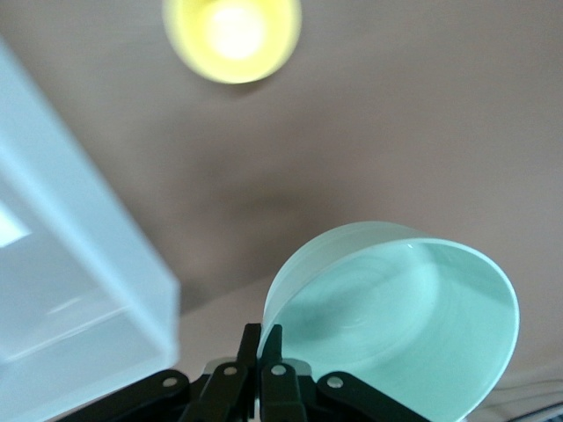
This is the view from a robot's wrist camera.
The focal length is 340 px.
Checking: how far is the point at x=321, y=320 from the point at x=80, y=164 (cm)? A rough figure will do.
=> roughly 25 cm
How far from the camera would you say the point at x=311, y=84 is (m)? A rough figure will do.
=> 0.31 m or so.
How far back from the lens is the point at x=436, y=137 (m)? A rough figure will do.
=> It's 0.35 m away.
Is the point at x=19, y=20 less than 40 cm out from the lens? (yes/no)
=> Yes
